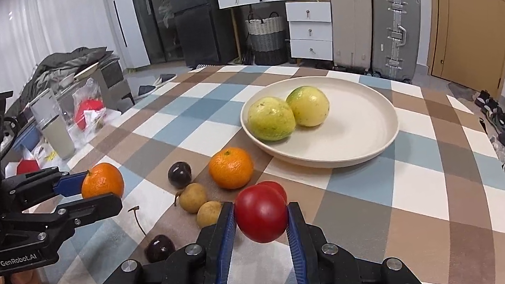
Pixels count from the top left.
Query: How far back from the lens is the red tomato?
Result: Approximately 10 cm
Query: Jaw opening for the red tomato?
Result: Approximately 3 cm
